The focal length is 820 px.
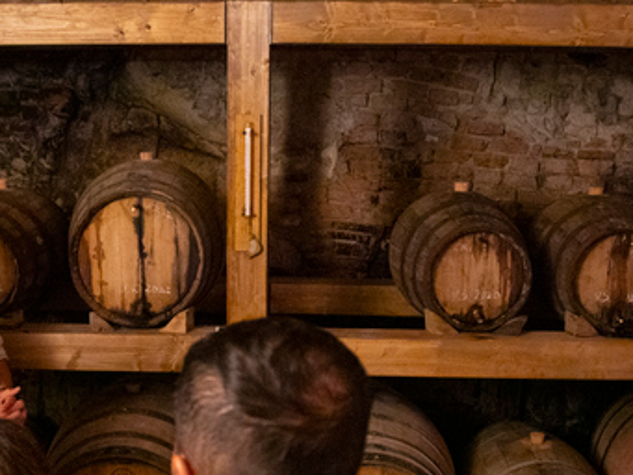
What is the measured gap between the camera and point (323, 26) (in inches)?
126

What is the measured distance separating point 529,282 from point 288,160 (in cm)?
176

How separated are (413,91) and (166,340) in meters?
2.10

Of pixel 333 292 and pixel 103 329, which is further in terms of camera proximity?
pixel 333 292

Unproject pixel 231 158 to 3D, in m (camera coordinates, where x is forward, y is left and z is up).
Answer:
(3.27, 0.34, 0.31)

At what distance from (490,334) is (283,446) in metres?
2.46

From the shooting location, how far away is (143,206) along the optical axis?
318 cm

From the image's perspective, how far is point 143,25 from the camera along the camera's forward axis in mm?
3177

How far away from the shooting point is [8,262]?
10.9ft

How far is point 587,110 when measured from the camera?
183 inches

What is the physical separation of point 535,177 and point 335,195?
1106 mm

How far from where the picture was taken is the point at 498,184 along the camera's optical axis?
15.3ft

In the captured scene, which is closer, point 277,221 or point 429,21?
point 429,21

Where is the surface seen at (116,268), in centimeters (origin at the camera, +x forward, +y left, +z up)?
(324, 81, -12)

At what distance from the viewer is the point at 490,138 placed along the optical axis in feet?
15.3

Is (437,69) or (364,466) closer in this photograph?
(364,466)

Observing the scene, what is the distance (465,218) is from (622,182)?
1.76 meters

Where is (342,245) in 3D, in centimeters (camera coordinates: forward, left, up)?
(469, -14, -5)

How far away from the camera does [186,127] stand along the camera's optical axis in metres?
4.55

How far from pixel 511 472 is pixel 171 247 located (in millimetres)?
1683

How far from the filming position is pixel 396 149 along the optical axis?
15.2ft
